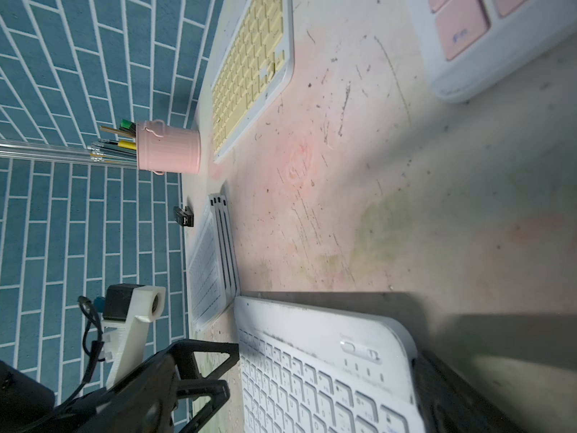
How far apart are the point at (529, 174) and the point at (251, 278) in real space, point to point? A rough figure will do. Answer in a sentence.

The distance from the point at (529, 174) to the point at (251, 278) is 24 cm.

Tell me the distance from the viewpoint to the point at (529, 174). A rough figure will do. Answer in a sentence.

The point at (529, 174) has a depth from the camera of 8 cm.

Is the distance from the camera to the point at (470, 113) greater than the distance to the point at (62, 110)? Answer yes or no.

no

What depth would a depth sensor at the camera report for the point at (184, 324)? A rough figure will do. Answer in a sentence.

The camera is separated from the point at (184, 324) by 76 cm.

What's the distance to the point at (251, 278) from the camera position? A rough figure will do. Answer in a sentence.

In camera coordinates, the point at (251, 278) has a depth of 27 cm.

